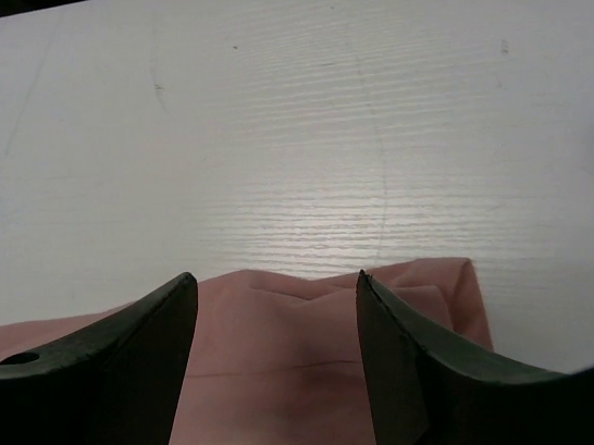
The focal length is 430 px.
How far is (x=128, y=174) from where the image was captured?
0.259 metres

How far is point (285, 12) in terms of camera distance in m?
0.245

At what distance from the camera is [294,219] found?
23.1 centimetres

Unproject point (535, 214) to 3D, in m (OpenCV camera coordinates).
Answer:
(0.113, -0.004, 0.202)

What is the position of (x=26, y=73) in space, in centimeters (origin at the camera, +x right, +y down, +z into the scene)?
(-18.3, -10.1, 28.8)

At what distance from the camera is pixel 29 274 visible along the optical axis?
10.61 inches

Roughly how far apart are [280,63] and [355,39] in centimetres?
4.3

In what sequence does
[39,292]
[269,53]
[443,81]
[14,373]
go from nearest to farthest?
[14,373] < [443,81] < [269,53] < [39,292]

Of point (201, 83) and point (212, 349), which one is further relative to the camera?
point (201, 83)

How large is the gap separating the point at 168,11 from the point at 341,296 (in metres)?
0.205

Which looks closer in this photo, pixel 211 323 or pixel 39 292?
pixel 211 323

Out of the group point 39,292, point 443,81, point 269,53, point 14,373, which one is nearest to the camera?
point 14,373

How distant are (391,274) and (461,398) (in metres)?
0.156

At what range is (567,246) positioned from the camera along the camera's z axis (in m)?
0.197

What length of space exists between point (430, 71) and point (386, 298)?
0.492 ft

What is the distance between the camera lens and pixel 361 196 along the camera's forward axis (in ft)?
0.732

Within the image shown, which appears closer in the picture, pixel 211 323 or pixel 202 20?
pixel 211 323

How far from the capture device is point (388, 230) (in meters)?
0.218

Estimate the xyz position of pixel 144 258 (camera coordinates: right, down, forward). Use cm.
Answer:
(-9.0, 2.1, 25.1)

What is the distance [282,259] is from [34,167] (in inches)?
7.12

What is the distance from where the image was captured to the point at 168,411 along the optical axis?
0.374 ft

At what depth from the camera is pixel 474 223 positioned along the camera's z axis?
20.8 cm

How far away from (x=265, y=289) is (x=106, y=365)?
0.140 meters
